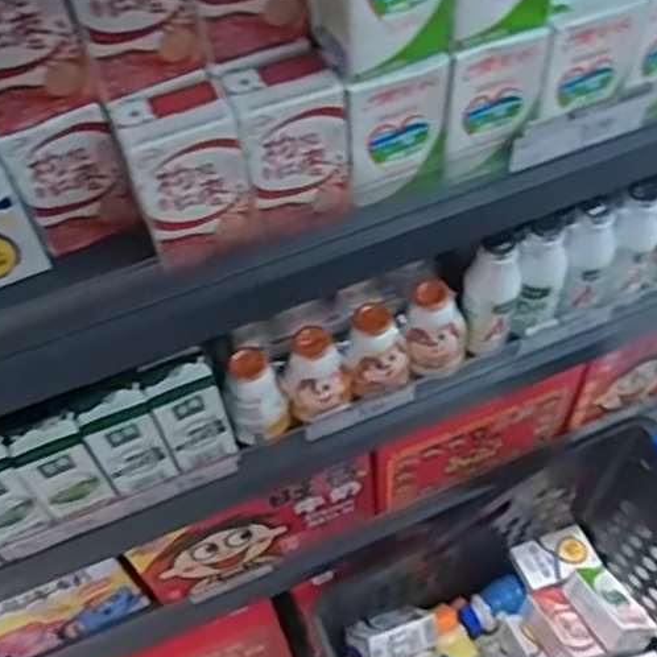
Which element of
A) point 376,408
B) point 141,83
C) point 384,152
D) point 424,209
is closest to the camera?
point 141,83

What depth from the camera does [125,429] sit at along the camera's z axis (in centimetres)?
64.9

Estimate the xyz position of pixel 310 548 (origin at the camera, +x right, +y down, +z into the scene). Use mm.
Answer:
(-22, 265, 989)

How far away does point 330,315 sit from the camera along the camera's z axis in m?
0.777

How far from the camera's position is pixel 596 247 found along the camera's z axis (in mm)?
732

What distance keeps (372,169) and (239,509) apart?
1.419 feet

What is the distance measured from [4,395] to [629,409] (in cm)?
78.6

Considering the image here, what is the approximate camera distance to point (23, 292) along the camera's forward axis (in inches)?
21.70

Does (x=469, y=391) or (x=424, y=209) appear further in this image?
(x=469, y=391)

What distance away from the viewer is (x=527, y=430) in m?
0.980

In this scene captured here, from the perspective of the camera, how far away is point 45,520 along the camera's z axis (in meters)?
0.689

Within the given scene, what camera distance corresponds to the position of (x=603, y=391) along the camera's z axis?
0.971 metres

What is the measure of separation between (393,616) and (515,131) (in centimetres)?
74.1

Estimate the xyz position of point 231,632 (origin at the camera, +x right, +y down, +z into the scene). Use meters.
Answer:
(-0.123, 0.387, 1.040)

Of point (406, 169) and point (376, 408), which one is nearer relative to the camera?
point (406, 169)

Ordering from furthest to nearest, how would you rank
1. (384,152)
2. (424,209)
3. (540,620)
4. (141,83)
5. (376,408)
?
(540,620), (376,408), (424,209), (384,152), (141,83)

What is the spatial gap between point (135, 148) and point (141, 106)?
30mm

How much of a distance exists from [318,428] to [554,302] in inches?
9.77

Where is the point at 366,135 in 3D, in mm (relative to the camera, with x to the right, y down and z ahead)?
(23, -119, 505)

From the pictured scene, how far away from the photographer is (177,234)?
51.2 cm

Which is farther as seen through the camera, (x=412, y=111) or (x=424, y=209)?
(x=424, y=209)

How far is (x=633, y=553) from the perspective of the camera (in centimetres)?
105.8

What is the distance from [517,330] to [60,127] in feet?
1.556
